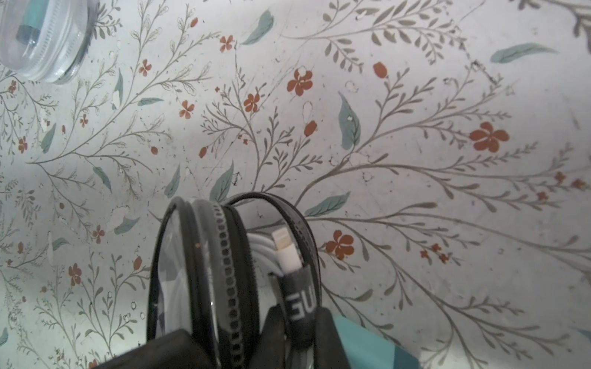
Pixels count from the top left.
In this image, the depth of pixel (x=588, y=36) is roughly 0.106 meters.
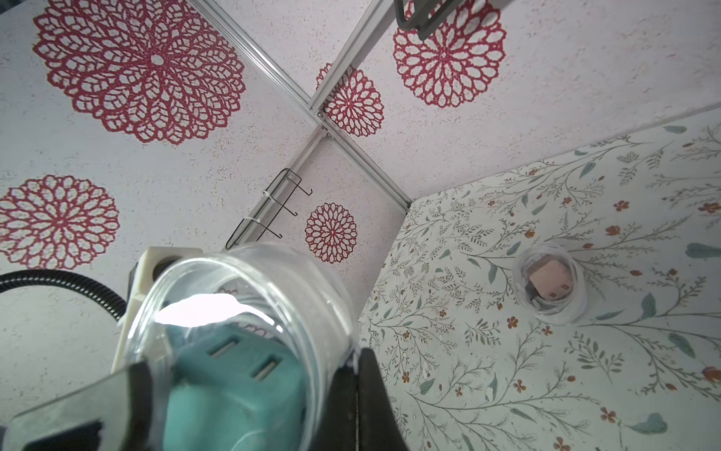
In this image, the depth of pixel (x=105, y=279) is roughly 0.502 meters.
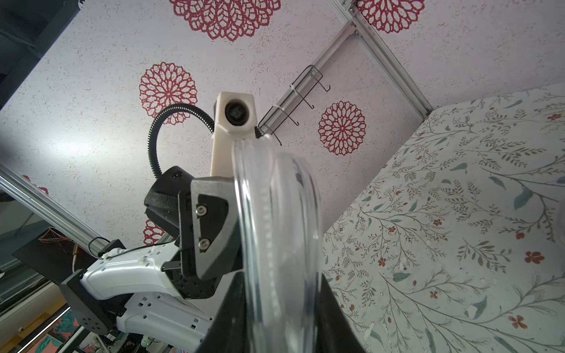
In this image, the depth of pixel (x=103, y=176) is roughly 0.610 meters.
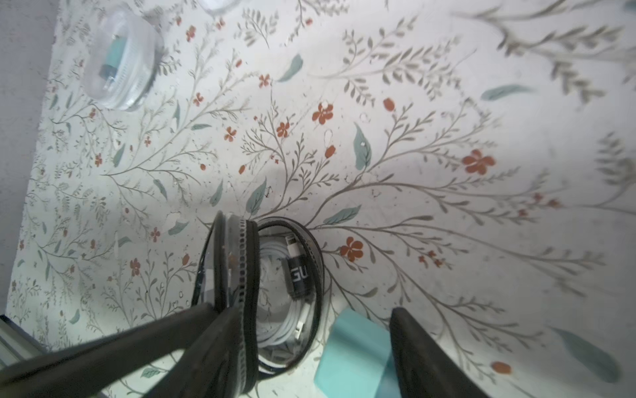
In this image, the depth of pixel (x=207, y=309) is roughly 0.093 meters.
